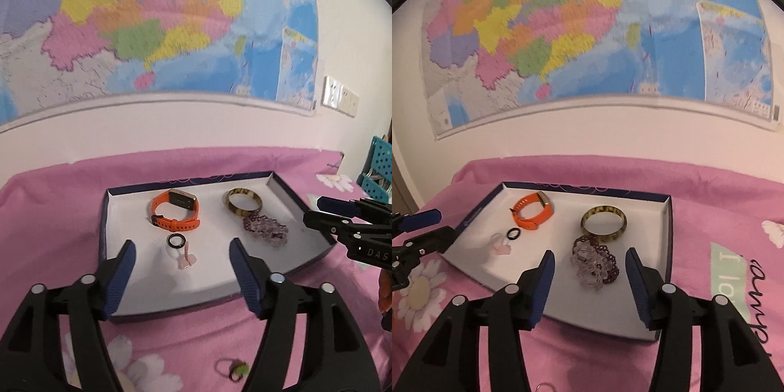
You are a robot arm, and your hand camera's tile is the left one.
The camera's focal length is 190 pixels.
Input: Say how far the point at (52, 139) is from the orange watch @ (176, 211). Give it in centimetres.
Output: 27.2
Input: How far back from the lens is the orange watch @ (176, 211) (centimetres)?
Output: 27.4
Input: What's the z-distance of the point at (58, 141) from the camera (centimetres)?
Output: 26.6
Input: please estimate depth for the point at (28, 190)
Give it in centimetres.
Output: 26.2
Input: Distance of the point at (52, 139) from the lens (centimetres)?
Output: 25.9
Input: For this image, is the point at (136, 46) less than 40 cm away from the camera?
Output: yes
